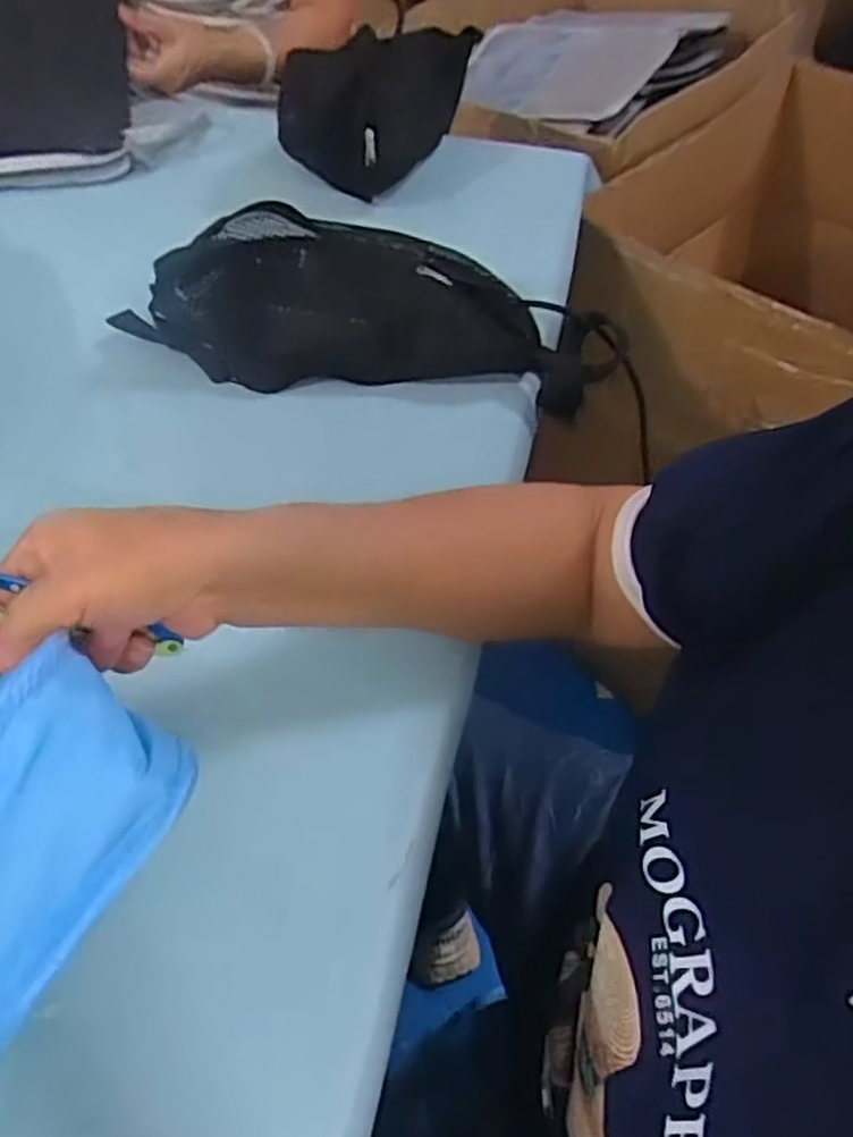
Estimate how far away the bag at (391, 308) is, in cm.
59.3
